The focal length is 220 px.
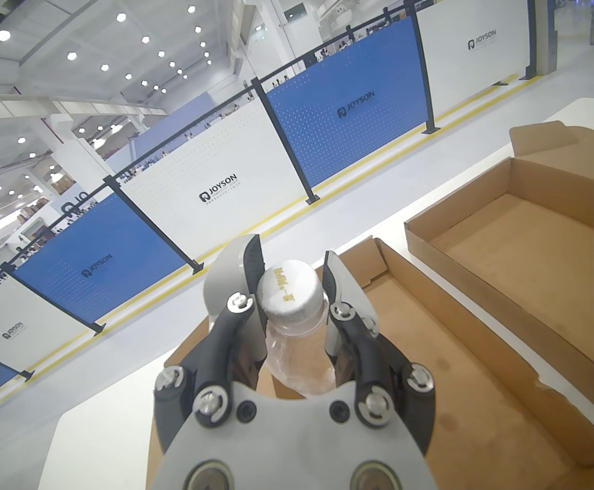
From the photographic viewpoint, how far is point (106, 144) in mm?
2971

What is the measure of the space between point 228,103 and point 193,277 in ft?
5.57

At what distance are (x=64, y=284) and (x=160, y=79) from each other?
10.667 feet

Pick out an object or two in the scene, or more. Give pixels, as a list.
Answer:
- clear plastic bottle (297, 335)

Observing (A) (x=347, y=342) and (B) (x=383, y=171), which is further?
(B) (x=383, y=171)

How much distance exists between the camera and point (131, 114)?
3.13 m

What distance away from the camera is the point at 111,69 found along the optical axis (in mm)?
2974

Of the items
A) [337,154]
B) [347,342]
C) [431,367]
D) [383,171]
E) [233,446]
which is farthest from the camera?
[337,154]

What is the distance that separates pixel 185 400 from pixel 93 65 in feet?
15.46

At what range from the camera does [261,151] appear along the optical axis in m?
2.06

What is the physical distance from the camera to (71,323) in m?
2.55

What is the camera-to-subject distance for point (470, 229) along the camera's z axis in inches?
13.81

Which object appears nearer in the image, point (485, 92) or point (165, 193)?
point (165, 193)

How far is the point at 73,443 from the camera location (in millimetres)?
405

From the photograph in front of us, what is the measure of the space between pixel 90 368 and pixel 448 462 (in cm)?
300.0

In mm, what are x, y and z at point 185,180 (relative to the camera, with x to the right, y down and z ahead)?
(-993, -686, 2023)

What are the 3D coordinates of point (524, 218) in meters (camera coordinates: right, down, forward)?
(0.357, -0.056, 0.319)

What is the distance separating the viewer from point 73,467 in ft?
1.19
